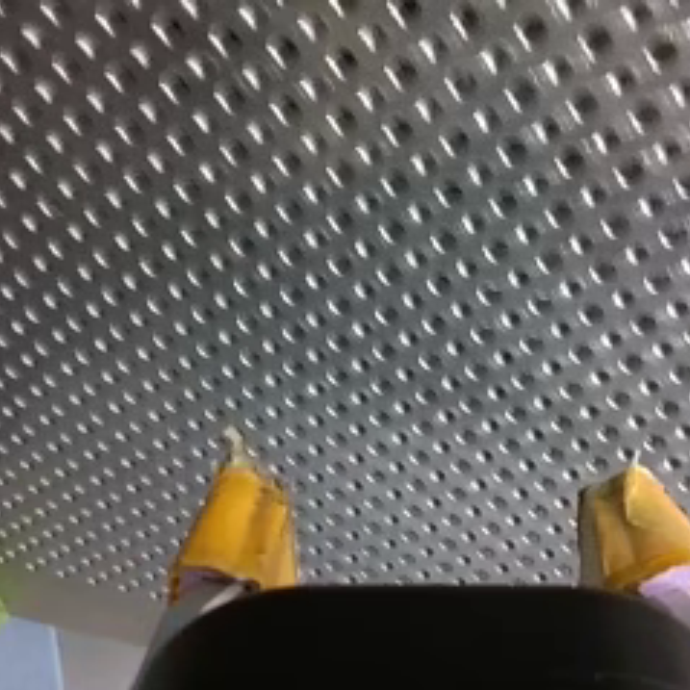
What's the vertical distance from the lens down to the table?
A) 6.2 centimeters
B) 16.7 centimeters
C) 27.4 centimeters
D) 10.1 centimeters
C
